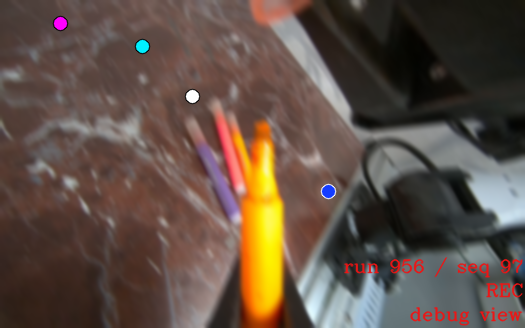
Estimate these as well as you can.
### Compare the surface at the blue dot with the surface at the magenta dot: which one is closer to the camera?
surface at the magenta dot

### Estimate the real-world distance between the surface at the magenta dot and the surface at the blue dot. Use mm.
424

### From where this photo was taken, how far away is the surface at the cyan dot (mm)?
261

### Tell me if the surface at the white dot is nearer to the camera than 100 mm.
no

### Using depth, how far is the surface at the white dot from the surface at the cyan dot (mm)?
94

